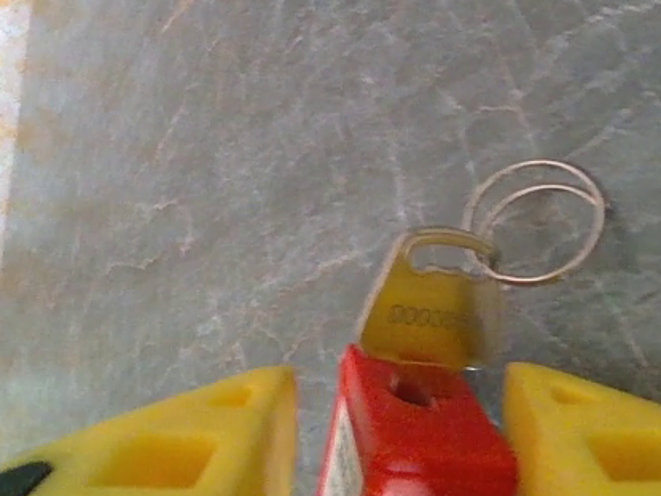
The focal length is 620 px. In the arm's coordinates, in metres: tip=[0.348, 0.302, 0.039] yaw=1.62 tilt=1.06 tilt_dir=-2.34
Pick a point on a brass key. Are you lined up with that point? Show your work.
Brass key: at (429, 318)
Going straight down, the gripper lands at: (402, 395)
Gap right in the picture: about -0.004 m
Gap up in the picture: about 0.011 m
Picture right, in the arm's axes = (cos(yaw), sin(yaw)) = (cos(1.62), sin(1.62)) = (-0.049, 0.999)
Picture up, in the arm's axes = (-sin(yaw), cos(yaw)) = (-0.999, -0.049)
Move = gap right * picture right + gap up * picture up = -0.004 * (-0.049, 0.999) + 0.011 * (-0.999, -0.049) = (-0.011, -0.005) m
Goal = tip + move = (0.348, 0.302) + (-0.011, -0.005) = (0.337, 0.297) m
Distance to move = sqrt((-0.011)^2 + (-0.005)^2) = 0.012 m
Lined up (within 0.02 m)? 0.012 < 0.02, so yes
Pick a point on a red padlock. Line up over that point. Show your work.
Red padlock: at (418, 461)
Going straight down, the gripper lands at: (402, 395)
Gap right in the picture: about 0.013 m
Gap up in the picture: about -0.006 m
Picture right, in the arm's axes = (cos(yaw), sin(yaw)) = (cos(1.62), sin(1.62)) = (-0.049, 0.999)
Picture up, in the arm's axes = (-sin(yaw), cos(yaw)) = (-0.999, -0.049)
Move = gap right * picture right + gap up * picture up = 0.013 * (-0.049, 0.999) + (-0.006) * (-0.999, -0.049) = (0.005, 0.013) m
Goal = tip + move = (0.348, 0.302) + (0.005, 0.013) = (0.353, 0.315) m
Distance to move = sqrt(0.005^2 + 0.013^2) = 0.014 m
Lined up to begin with (within 0.02 m)? 0.014 < 0.02, so yes
